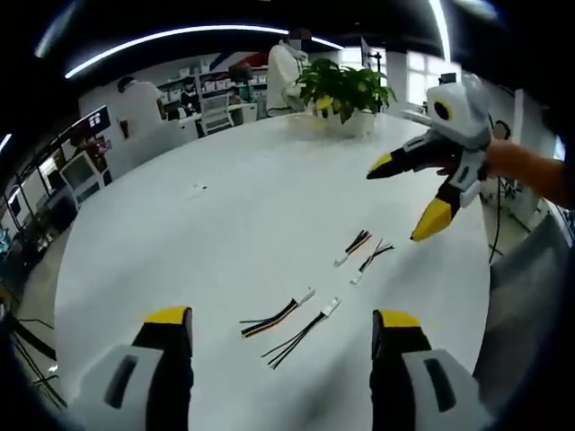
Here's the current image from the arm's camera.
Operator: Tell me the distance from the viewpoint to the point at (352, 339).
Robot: Depth: 156 mm.
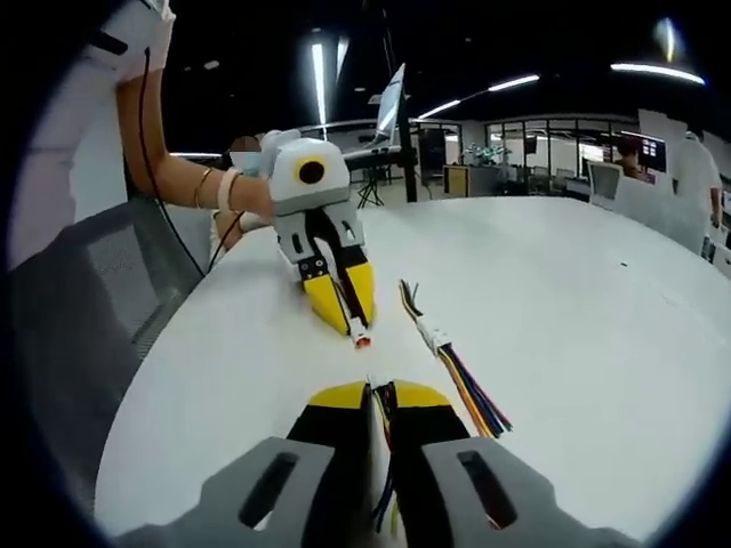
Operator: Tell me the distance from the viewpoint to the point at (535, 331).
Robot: Depth: 144 mm.
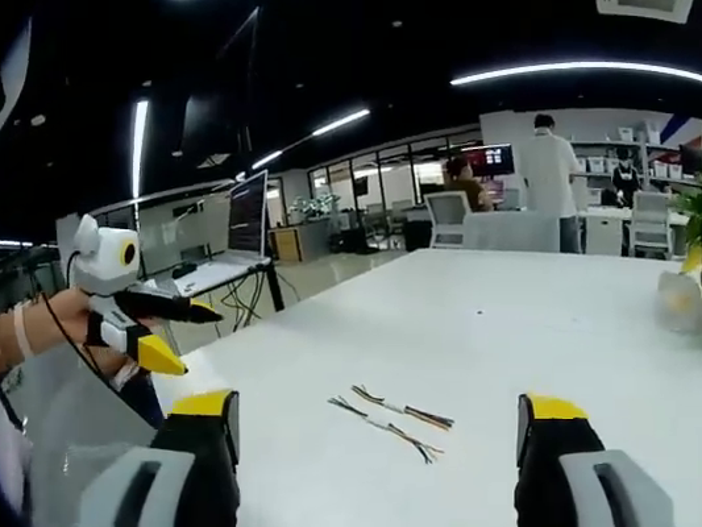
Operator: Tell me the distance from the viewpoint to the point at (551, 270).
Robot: Depth: 702 mm.
